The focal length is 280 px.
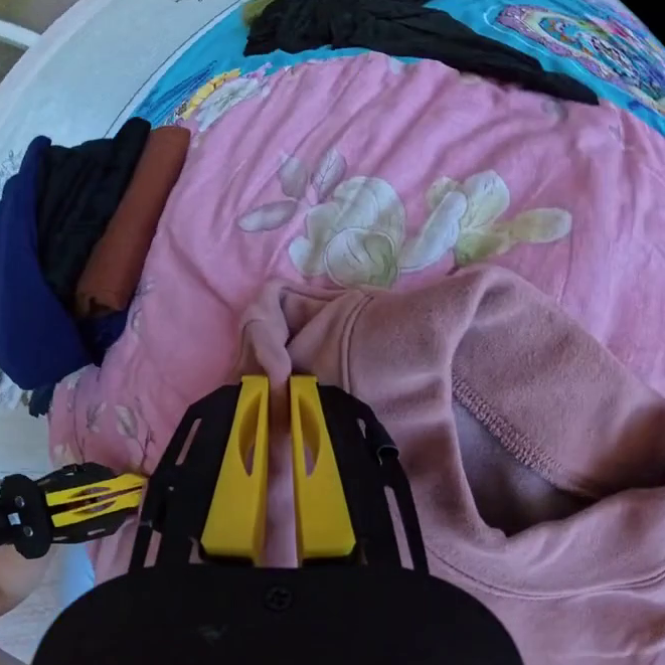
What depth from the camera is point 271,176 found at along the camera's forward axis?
21.9cm

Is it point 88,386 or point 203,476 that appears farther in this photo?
point 88,386

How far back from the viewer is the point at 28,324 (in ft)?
0.697

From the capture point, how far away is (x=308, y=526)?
0.057 meters

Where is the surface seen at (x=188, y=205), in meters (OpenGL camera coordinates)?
(-0.140, 0.135, -0.253)

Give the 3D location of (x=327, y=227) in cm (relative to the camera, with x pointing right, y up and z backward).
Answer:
(-0.2, 6.9, -18.3)

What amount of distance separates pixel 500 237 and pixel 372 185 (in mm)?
86

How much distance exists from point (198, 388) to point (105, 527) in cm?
15.4

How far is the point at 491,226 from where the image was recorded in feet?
0.459

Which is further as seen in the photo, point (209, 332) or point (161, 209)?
point (161, 209)

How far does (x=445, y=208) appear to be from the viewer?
0.153 m

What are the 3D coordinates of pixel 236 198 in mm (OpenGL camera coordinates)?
(-78, 119, -226)

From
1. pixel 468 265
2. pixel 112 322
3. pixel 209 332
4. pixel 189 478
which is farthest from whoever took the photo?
pixel 112 322

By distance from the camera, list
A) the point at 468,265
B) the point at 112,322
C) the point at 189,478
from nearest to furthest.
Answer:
1. the point at 189,478
2. the point at 468,265
3. the point at 112,322

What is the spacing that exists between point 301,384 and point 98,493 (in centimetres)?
21.8

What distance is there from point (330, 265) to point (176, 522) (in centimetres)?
15.6

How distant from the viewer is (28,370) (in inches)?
8.72

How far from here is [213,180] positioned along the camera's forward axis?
25.1 cm

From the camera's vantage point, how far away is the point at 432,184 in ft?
0.527

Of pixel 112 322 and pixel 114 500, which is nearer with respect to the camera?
pixel 114 500

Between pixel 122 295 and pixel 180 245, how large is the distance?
0.102 m

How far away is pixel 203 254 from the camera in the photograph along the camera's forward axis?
8.80 inches

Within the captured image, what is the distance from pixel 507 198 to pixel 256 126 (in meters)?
0.255
